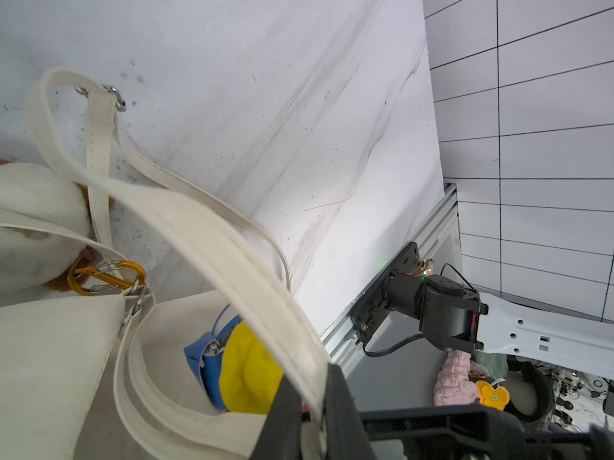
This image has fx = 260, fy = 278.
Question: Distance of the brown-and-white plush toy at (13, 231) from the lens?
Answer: Around 5.2 inches.

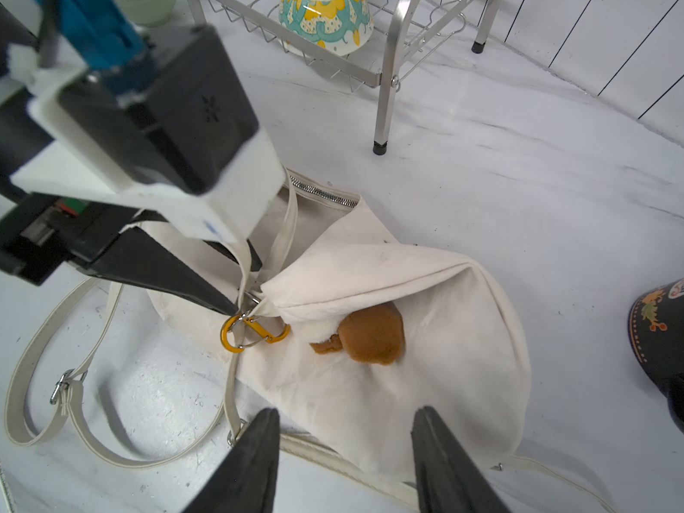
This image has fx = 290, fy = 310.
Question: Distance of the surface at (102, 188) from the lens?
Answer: Around 3.4 inches.

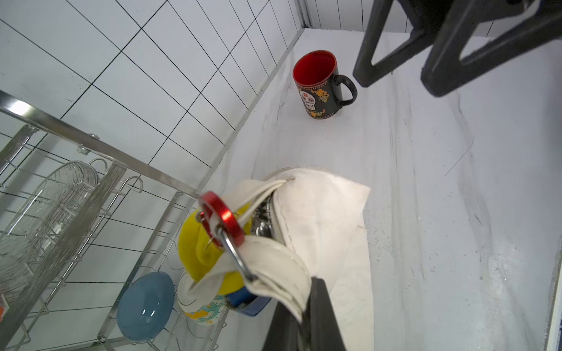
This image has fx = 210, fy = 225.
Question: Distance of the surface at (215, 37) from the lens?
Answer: Around 20.4 inches.

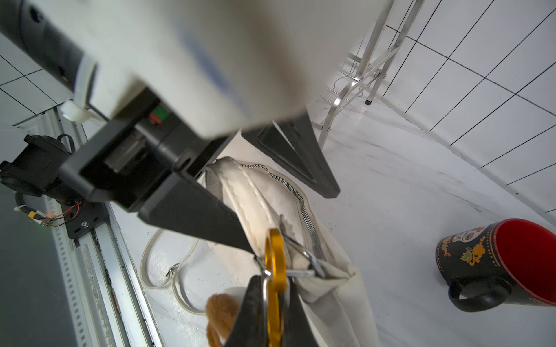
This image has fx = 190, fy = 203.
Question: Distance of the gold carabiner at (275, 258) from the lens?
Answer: Around 3.3 inches.

